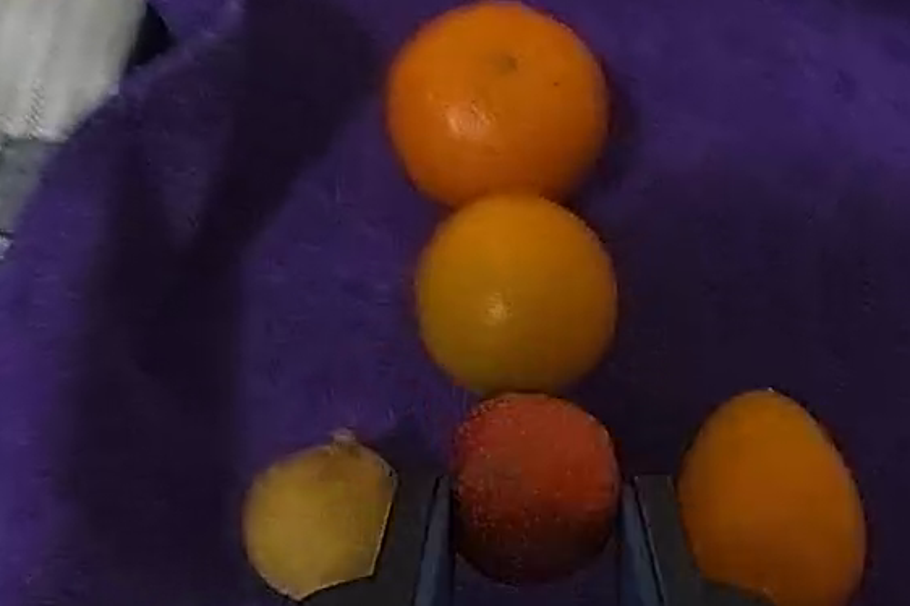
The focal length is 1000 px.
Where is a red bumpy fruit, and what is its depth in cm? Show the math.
Pixel: (533, 483)
Opposite edges: (536, 394), (536, 580)
Apparent size = 580 - 394 = 186 px
Physical size ≈ 2.4 cm
Depth = focal length × physical size / apparent size = 1000 × 2.4 / 186 = 12.9 cm
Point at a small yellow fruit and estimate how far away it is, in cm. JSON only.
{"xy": [314, 516], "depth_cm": 13.8}
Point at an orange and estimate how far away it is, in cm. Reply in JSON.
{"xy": [771, 507], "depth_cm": 14.8}
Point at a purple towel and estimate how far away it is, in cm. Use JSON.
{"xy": [873, 135], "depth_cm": 23.1}
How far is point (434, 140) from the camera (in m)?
0.175
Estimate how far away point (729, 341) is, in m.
0.192
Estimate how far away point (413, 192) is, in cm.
19.2
